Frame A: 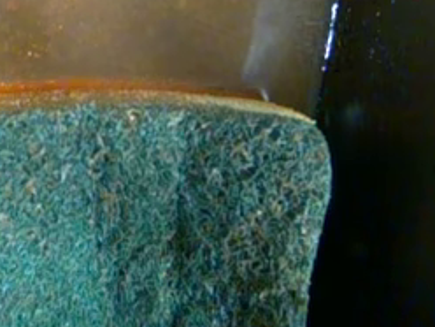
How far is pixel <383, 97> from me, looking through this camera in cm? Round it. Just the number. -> 10
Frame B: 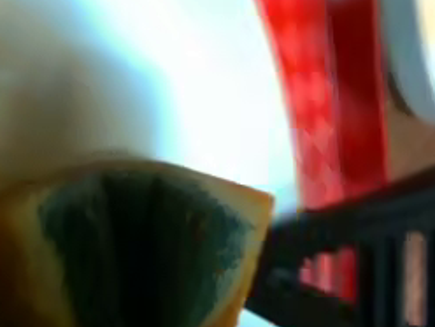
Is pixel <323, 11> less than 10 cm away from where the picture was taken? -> Nope.
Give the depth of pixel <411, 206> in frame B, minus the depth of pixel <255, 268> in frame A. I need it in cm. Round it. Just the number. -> 4
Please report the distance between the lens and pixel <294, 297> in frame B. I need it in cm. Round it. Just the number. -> 14
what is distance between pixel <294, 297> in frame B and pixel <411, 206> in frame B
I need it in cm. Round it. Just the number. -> 4
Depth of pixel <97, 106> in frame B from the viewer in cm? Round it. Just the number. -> 12
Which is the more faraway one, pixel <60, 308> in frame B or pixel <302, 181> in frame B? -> pixel <302, 181> in frame B
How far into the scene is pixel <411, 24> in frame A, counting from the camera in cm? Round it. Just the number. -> 10
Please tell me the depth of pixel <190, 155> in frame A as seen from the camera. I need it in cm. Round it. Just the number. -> 7
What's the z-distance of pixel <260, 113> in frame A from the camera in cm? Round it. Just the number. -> 7
